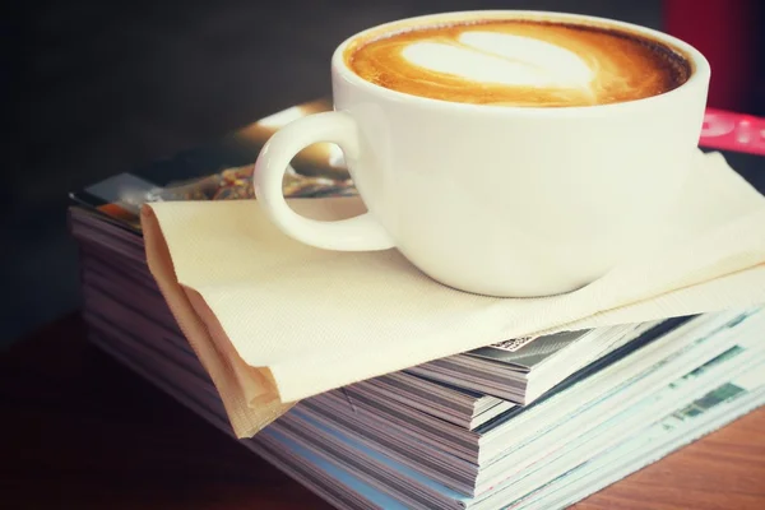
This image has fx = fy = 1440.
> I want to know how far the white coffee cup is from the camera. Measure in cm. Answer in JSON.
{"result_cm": 38.3}
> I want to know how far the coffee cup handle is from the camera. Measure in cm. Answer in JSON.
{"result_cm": 40.4}
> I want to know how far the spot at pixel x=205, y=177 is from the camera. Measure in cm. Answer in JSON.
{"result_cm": 48.7}
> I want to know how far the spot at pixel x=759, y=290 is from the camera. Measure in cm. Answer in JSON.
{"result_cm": 41.4}
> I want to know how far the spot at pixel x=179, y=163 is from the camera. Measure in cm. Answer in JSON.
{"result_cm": 49.9}
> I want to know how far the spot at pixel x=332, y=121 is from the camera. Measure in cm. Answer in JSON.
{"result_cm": 40.5}
